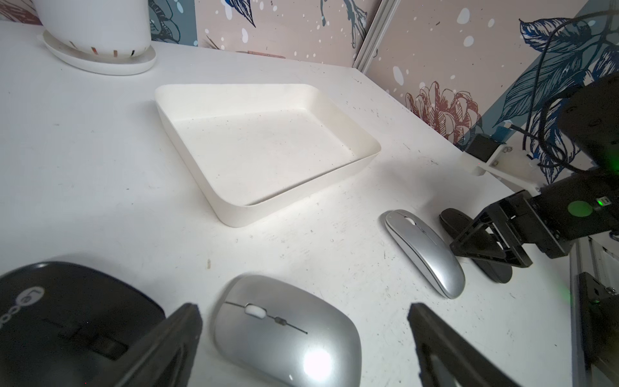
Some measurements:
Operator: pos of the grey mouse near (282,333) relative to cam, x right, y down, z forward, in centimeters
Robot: (-1.6, 9.2, 14.7)
